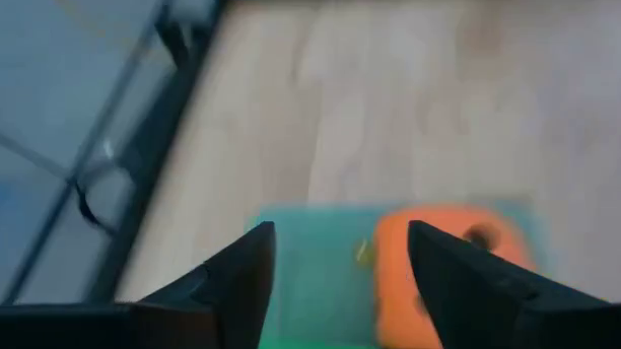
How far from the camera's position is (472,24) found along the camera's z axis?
13.64 inches

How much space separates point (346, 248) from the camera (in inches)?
10.34

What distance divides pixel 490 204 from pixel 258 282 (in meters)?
0.233

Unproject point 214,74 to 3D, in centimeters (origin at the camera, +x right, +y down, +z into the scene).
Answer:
(-11.2, -11.7, 38.5)

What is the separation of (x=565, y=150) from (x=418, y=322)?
21.1cm

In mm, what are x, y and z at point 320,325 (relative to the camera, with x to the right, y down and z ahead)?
(7, 111, 240)

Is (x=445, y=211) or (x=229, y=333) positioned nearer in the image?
(x=229, y=333)

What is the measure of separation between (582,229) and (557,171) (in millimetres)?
48

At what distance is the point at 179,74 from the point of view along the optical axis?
378 mm

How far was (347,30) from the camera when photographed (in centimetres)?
37.7

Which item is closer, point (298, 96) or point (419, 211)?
point (419, 211)

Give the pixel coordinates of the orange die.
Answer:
[398,283]

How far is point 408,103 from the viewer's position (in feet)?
1.038

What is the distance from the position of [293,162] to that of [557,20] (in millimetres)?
303

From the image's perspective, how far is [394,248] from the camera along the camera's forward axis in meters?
0.176

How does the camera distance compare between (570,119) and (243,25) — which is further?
(243,25)

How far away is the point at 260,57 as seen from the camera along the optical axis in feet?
1.261

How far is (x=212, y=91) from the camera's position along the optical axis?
372 mm
